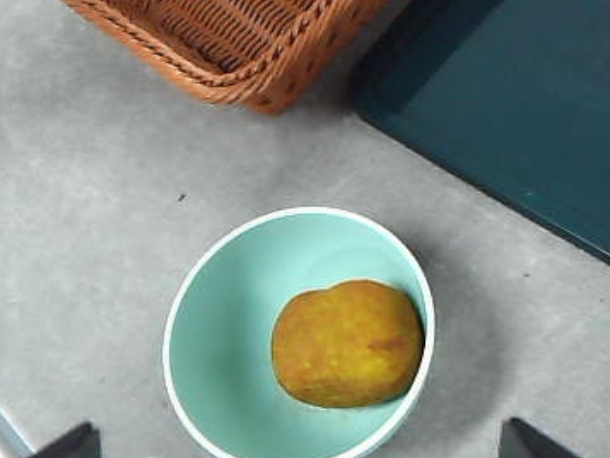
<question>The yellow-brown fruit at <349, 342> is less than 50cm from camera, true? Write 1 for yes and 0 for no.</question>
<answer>1</answer>
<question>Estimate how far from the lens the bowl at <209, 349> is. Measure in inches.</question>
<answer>14.0</answer>
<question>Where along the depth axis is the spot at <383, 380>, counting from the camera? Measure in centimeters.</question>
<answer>31.7</answer>
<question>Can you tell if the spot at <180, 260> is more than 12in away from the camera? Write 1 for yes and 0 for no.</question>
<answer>1</answer>
